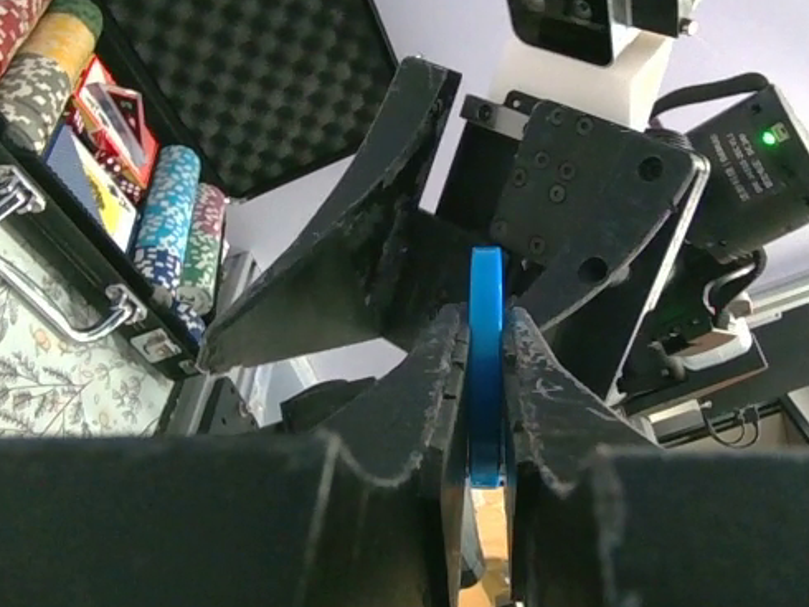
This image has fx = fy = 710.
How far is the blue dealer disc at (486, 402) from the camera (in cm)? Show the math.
Real size ≈ 4.6 cm
Edges: (486, 248), (486, 487)
Apparent size = 487 − 248 = 239 px
Depth = focal length × real size ÷ apparent size = 710 × 4.6 ÷ 239 = 13.7 cm
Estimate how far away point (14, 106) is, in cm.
40.6
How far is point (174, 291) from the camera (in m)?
0.515
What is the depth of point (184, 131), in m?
0.642
